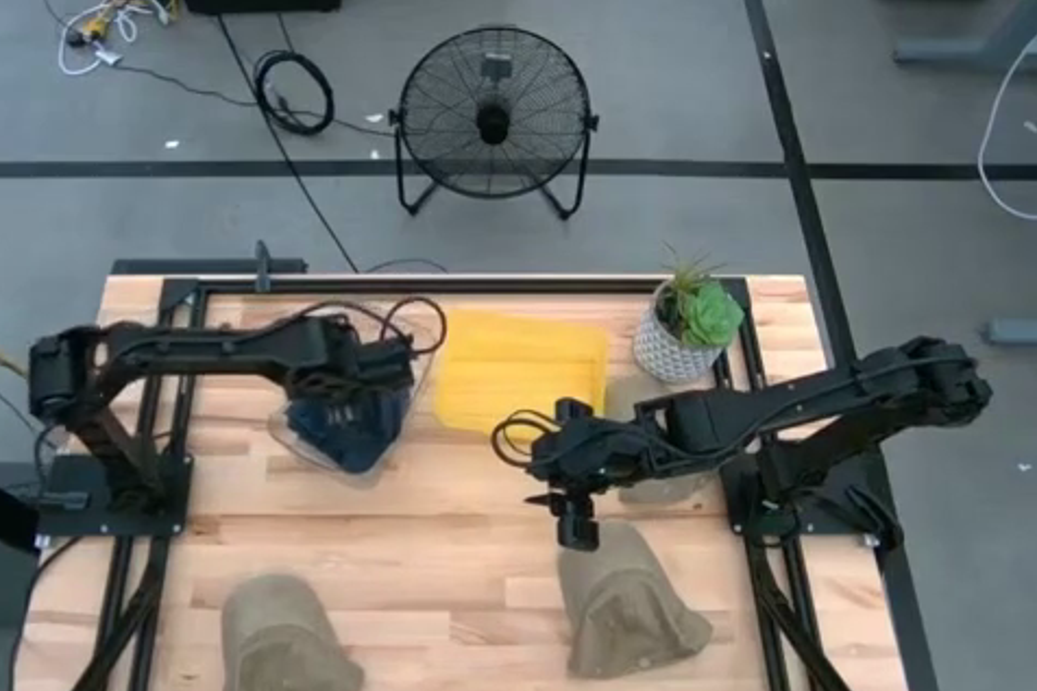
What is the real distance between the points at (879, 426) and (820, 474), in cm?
13.6
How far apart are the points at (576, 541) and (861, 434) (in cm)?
34.8
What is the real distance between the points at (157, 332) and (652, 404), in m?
0.508
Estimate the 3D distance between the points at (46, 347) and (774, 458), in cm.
86.5
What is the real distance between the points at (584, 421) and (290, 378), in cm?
31.4
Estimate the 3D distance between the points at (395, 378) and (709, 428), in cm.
34.9
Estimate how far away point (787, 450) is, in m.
0.899
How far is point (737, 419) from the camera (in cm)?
68.6
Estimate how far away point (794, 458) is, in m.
0.890
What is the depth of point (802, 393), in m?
0.677
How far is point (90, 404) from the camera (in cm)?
67.8
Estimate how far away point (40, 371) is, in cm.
67.8
